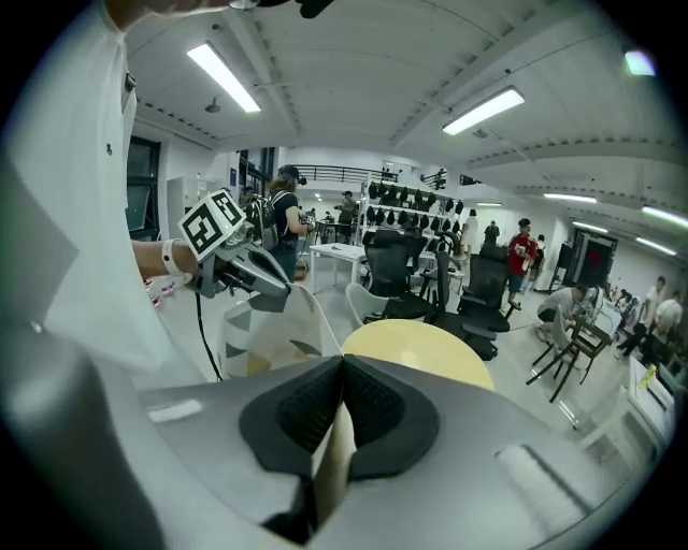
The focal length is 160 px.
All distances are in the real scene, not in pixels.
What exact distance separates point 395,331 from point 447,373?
0.29 metres

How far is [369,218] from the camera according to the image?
8.835ft

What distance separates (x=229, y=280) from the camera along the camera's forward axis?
0.23 metres

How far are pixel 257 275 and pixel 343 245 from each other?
2.31 metres

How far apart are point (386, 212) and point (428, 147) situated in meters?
1.86

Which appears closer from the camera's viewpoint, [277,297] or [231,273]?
[231,273]

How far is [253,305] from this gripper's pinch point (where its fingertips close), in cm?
23.9

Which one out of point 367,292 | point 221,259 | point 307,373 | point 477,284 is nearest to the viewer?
point 307,373

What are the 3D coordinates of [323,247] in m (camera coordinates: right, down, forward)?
(-0.290, -0.395, 2.296)

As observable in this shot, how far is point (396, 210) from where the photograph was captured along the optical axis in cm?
268.9

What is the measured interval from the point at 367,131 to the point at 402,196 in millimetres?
1463

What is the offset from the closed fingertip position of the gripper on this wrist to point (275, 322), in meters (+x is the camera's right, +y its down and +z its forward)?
(-0.118, 0.036, 0.177)

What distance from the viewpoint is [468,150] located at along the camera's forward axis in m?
2.31

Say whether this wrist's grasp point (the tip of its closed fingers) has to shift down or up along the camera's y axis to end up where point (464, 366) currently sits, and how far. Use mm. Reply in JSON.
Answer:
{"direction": "down", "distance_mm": 305}

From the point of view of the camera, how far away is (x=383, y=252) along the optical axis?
180.0cm

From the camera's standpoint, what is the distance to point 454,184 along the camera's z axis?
9.722 ft

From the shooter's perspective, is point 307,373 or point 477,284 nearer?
point 307,373

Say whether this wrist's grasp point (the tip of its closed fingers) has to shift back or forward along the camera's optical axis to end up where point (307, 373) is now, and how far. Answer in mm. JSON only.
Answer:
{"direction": "back", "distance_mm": 24}

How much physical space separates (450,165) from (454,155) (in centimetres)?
27.7

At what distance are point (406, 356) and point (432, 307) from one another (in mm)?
818

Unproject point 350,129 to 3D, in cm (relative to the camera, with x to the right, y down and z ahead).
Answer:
(14.5, -273.6, 244.3)

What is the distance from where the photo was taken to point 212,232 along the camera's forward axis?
178mm

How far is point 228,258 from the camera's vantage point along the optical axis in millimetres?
204

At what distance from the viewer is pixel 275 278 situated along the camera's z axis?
0.27 m

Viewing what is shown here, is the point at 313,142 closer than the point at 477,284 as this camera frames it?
No

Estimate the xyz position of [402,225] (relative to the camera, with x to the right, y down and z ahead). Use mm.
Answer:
(1061, -898, 2745)

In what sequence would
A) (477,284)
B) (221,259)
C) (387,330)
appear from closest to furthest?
(221,259) < (387,330) < (477,284)
